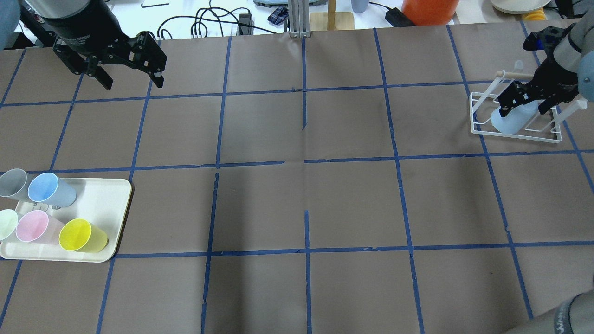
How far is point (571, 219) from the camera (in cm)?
78.5
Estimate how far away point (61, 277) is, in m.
0.795
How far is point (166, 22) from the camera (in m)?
1.231
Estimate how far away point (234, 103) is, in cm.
97.8
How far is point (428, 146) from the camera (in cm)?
88.3
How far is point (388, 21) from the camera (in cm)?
116.7
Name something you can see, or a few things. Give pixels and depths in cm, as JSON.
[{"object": "green plastic cup", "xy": [9, 217], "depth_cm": 80.3}, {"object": "orange bucket with lid", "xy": [422, 13], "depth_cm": 109.9}, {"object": "black power adapter", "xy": [245, 26], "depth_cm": 117.7}, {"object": "yellow plastic cup", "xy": [77, 234], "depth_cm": 79.2}, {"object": "aluminium frame post", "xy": [299, 10], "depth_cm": 97.2}, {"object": "wooden mug tree stand", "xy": [332, 20], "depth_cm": 115.0}]
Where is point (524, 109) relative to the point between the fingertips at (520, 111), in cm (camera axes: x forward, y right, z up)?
-1.4, 0.0, 0.2
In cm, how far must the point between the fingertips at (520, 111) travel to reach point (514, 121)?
2.7
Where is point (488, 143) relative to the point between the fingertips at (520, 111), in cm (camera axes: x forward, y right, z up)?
12.6, 0.0, -6.4
